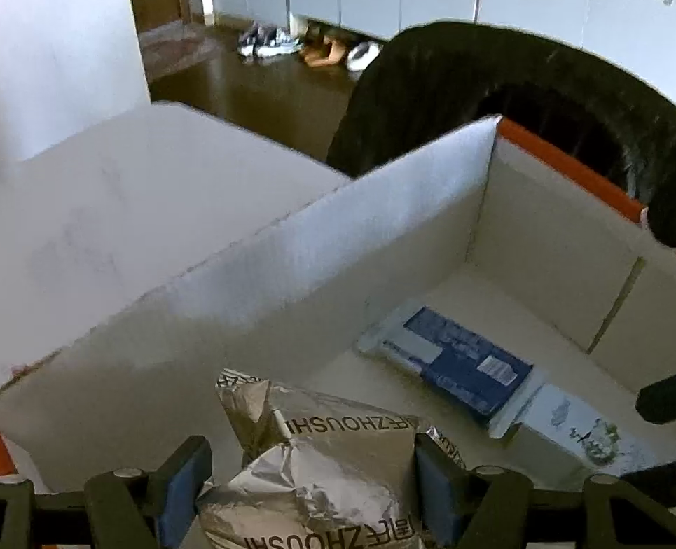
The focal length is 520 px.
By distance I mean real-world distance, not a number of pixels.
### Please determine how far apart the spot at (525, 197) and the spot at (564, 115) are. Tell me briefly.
Estimated: 11.8 inches.

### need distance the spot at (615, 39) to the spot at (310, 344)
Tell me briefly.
About 66.1 inches.

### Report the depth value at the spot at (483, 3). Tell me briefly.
About 66.0 inches from the camera.

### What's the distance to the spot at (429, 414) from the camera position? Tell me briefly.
Maybe 10.3 inches.

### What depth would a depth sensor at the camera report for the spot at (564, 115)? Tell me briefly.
Looks like 19.9 inches.

